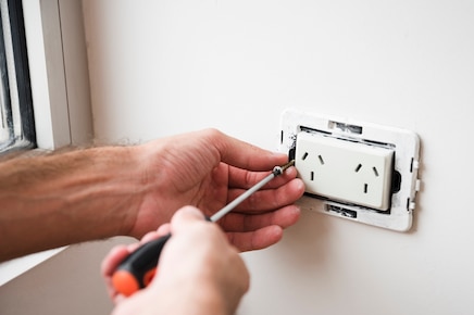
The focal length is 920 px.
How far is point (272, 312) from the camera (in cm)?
84.6
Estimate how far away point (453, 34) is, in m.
0.69
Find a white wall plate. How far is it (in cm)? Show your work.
Location: (353, 167)
Opposite edges: (281, 128), (415, 201)
Size in pixels = sqrt((415 - 281)**2 + (201 - 128)**2) = 153 px
Actual size ~ 12.4 cm
Distance from the camera = focal length * actual size / size in pixels = 920 * 12.4 / 153 = 74.6 cm
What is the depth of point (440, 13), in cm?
68.5
